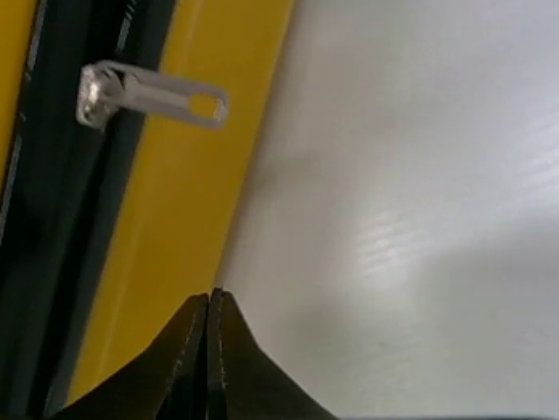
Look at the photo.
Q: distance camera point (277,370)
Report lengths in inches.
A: 3.7 in
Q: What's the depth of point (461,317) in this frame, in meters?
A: 0.242 m
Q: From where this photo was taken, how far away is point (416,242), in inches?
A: 9.9 in
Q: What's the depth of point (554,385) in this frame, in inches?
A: 8.9 in
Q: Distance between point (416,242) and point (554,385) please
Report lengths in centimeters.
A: 7.0 cm
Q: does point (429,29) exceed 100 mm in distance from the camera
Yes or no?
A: yes
